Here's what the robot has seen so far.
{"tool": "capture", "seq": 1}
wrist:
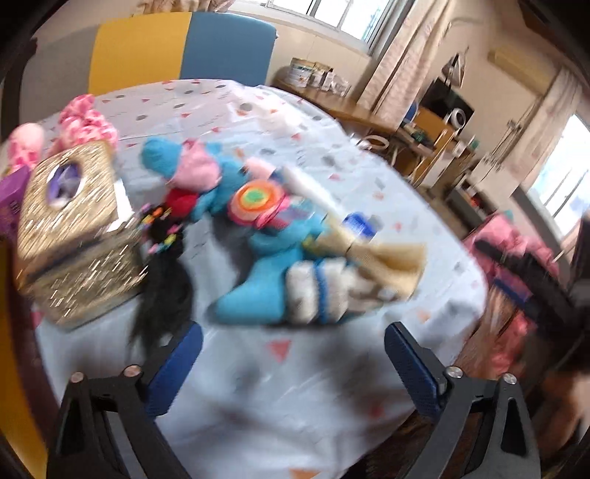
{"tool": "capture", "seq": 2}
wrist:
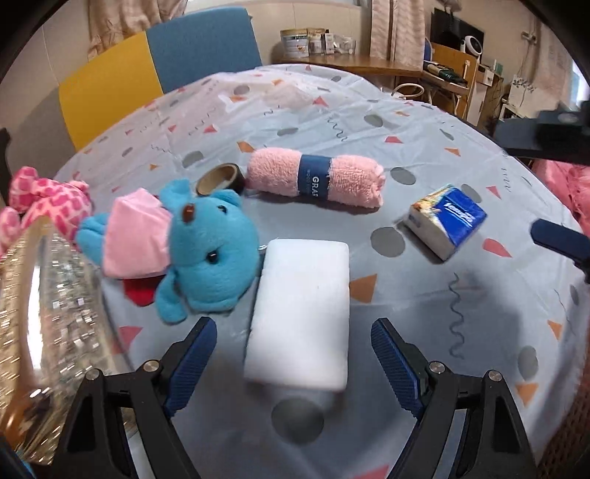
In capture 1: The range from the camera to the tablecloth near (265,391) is 17 cm.
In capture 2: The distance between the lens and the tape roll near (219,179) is 21 cm.
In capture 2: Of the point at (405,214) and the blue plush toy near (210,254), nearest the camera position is the blue plush toy near (210,254).
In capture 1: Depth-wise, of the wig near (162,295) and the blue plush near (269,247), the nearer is the wig.
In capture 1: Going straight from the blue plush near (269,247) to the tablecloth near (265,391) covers 13 cm.
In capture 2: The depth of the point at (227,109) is 31 cm.
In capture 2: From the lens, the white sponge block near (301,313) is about 13 cm away.
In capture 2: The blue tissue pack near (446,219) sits 14 cm from the camera.
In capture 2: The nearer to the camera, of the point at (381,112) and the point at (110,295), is the point at (110,295).
